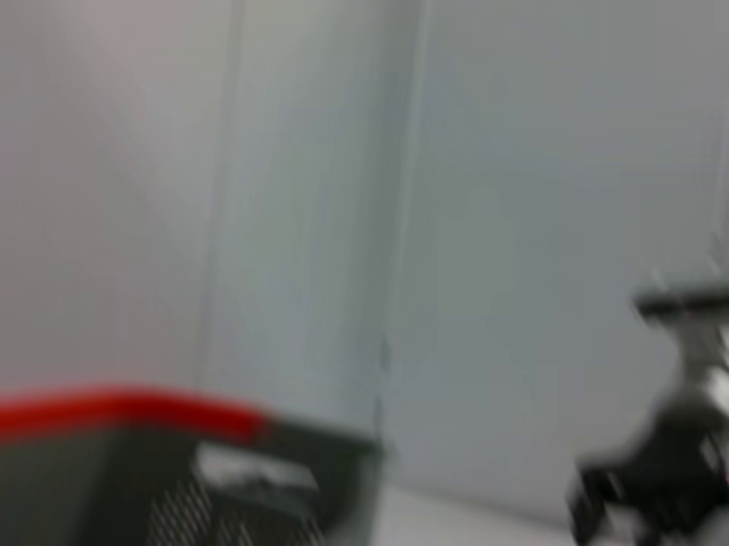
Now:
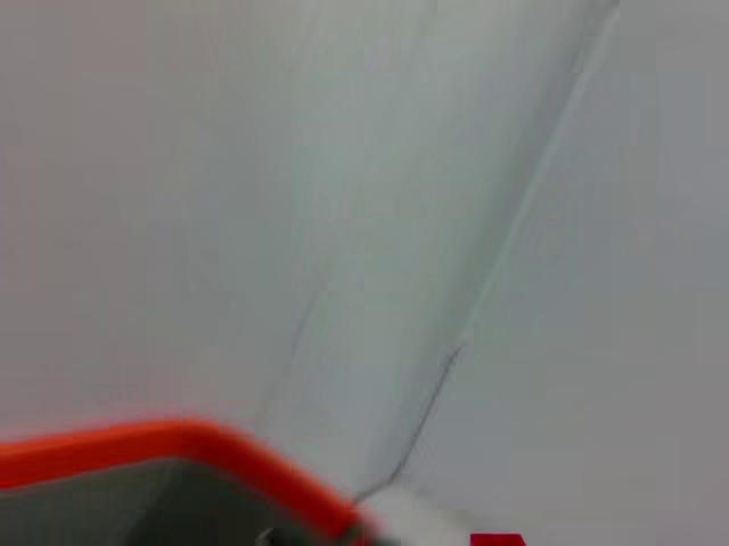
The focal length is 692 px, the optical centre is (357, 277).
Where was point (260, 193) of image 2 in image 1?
[130, 187]
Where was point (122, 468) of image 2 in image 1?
[85, 415]
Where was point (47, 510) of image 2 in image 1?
[29, 448]
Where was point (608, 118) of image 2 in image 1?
[445, 98]
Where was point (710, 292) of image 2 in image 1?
[572, 200]
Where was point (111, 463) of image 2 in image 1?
[73, 411]
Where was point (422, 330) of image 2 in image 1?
[350, 308]
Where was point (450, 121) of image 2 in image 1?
[291, 121]
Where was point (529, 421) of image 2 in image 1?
[475, 362]
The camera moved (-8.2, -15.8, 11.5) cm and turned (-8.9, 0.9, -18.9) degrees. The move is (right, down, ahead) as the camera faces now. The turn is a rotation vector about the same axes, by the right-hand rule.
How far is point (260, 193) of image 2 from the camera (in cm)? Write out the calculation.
Match in image 1: (130, 187)
Lens distortion: small
Without the rotation = (130, 187) rotated by (8.9, -0.9, 18.9) degrees = (170, 1)
Shift in y = 1 - 193 = -192 px
Pixels from centre = 1 - 277 = -276 px
Depth = (focal length * move down - pixels from centre * move ahead) / shift = (692 * (-15.8) - (-276) * 11.5) / (-192) = (-10933.6 - (-3174)) / (-192) = -7759.6 / (-192) = 40.4 cm
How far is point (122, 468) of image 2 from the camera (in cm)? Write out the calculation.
Match in image 1: (85, 415)
Lens distortion: small
Without the rotation = (85, 415) rotated by (8.9, -0.9, 18.9) degrees = (62, 212)
Shift in y = 212 - 468 = -256 px
Pixels from centre = 212 - 277 = -65 px
Depth = (focal length * move down - pixels from centre * move ahead) / shift = (692 * (-15.8) - (-65) * 11.5) / (-256) = (-10933.6 - (-747.5)) / (-256) = -10186.1 / (-256) = 39.8 cm
